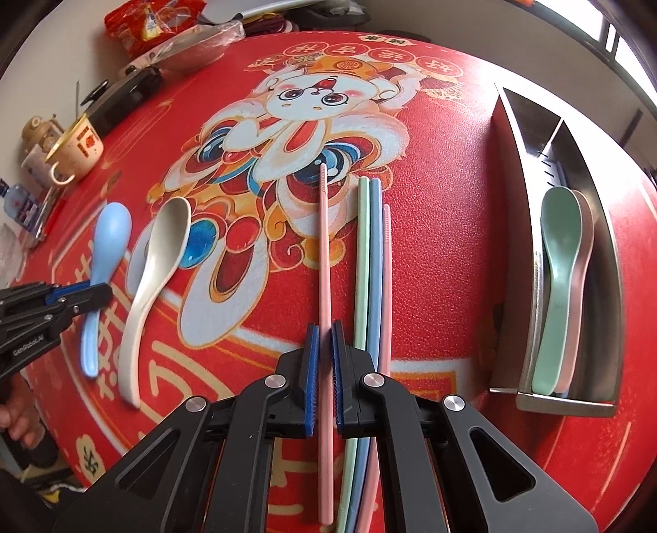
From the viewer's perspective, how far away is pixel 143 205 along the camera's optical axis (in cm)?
18.7

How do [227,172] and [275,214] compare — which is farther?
[227,172]

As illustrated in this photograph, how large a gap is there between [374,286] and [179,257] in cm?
12.2

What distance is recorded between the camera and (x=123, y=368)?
119mm

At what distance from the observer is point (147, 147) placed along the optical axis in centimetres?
23.1

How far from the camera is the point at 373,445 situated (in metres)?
0.099

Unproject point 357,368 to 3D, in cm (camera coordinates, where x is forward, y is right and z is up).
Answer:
(8.4, 1.2, -3.4)

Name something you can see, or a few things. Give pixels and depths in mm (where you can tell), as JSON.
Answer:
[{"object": "green spoon", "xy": [558, 262]}, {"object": "pink spoon", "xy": [588, 229]}, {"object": "steel utensil tray", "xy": [607, 262]}, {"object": "green chopstick", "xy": [360, 262], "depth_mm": 134}, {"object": "pink chopstick", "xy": [324, 254], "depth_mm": 144}]

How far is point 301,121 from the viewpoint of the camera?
200 mm

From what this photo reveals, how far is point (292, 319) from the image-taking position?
0.437ft

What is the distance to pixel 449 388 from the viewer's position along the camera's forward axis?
109 mm

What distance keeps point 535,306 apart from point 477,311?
4.2 centimetres

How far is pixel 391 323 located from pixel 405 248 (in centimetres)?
4.5

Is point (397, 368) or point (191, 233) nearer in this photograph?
point (397, 368)

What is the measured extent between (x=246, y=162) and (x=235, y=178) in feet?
0.059

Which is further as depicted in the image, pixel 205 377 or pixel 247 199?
pixel 247 199

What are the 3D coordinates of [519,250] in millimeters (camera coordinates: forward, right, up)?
(112, 111, 13)

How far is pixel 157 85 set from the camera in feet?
1.076
